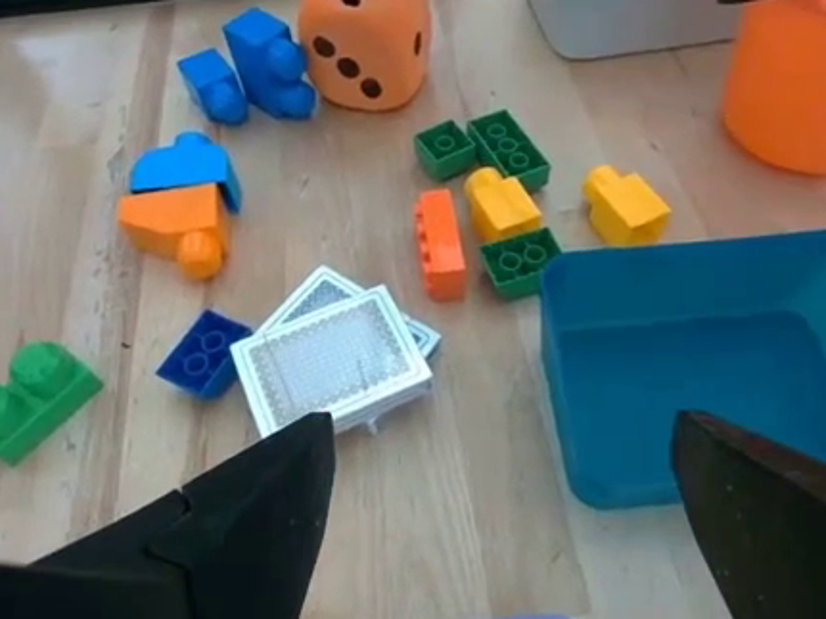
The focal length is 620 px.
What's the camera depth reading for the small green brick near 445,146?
17 in.
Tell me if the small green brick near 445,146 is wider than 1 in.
Yep.
